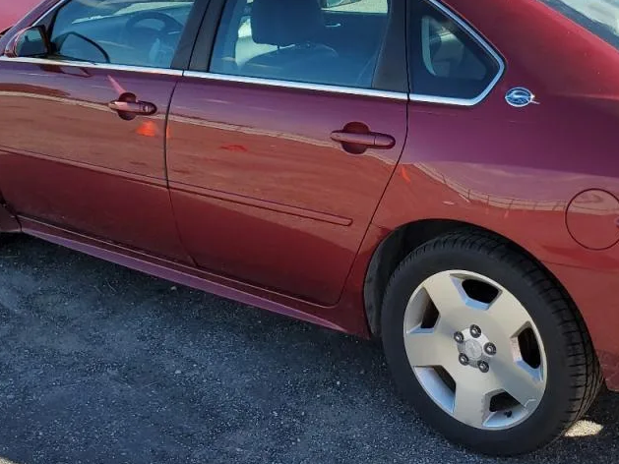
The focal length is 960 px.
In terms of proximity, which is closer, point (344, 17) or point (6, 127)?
point (344, 17)

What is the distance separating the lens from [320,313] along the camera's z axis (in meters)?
3.42

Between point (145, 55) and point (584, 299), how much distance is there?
2046mm

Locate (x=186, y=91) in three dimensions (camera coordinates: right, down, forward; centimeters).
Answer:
(-45, -52, 359)

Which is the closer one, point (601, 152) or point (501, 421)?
point (601, 152)

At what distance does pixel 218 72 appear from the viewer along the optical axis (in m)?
3.53

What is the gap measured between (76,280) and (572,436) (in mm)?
2486

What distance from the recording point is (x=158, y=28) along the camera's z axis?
3856 millimetres

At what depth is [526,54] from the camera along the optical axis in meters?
2.75

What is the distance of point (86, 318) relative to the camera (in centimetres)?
423

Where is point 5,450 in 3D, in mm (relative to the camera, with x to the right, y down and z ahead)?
(-983, 711, 3318)

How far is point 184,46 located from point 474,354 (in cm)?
161

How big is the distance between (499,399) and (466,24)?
1.19 meters

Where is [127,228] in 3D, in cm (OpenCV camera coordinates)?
(-73, -2, 400)

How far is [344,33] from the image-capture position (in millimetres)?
3249

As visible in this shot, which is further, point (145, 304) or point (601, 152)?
point (145, 304)

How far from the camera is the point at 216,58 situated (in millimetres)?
3555

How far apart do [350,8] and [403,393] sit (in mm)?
1317

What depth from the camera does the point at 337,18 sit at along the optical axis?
3313mm

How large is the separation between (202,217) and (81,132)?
0.74 meters

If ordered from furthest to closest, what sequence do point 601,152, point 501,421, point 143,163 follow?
point 143,163, point 501,421, point 601,152

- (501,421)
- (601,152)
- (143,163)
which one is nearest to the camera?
(601,152)

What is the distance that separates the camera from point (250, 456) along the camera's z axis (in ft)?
10.4
